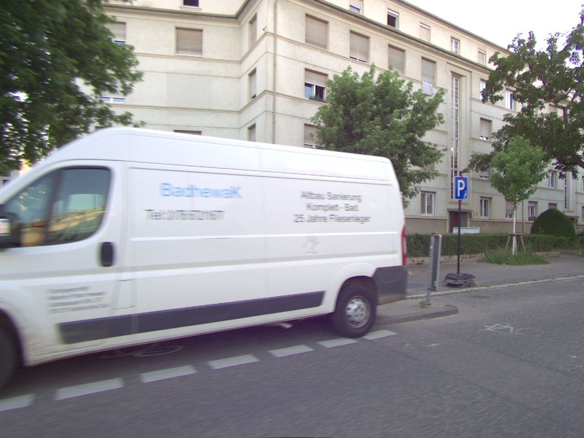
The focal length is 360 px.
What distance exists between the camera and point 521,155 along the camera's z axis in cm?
1593

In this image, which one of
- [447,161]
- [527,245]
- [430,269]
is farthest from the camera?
[447,161]

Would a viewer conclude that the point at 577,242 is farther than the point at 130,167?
Yes

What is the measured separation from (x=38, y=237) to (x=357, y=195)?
3.58 meters

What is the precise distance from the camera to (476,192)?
28013mm

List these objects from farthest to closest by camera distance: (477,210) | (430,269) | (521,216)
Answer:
(521,216) → (477,210) → (430,269)

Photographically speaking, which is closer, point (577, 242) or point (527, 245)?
point (527, 245)

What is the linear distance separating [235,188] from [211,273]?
0.94 metres

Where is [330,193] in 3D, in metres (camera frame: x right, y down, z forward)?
(0.51, -0.32, 4.73)

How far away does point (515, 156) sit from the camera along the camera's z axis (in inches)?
622

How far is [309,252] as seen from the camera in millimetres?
4458

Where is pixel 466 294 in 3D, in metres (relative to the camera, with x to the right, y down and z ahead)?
(4.03, 1.67, 8.22)

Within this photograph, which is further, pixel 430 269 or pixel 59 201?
pixel 430 269

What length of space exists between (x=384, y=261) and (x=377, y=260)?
0.46 ft

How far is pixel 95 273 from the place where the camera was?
10.8ft

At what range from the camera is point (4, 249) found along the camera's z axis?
2990 millimetres

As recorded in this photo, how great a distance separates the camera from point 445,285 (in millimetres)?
9269

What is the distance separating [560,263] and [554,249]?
8.32 metres

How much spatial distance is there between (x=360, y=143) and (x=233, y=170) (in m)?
7.33

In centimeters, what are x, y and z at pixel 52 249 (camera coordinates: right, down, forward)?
(-208, 25, 316)

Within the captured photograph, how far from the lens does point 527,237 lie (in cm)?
1897

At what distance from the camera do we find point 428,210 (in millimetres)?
25462

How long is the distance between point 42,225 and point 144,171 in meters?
0.97
